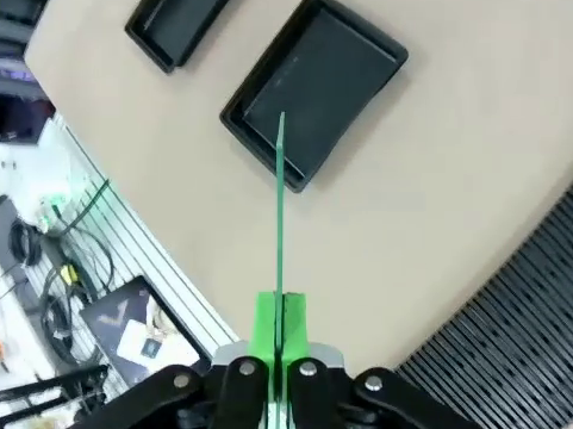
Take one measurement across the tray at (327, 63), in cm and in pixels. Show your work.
Real span ≈ 19.1 cm
Edge pixels: (255, 154), (363, 19)
Span in the image = √((363 − 255)² + (154 − 19)²) = 173 px
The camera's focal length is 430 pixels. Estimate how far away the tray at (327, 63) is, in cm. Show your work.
Distance = focal length × real span / span in the image = 430 × 19.1 / 173 = 47.5 cm
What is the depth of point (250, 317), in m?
0.518
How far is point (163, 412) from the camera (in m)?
0.091
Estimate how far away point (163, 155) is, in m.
0.585
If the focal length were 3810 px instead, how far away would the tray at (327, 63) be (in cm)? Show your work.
Distance = focal length × real span / span in the image = 3810 × 19.1 / 173 = 420.6 cm
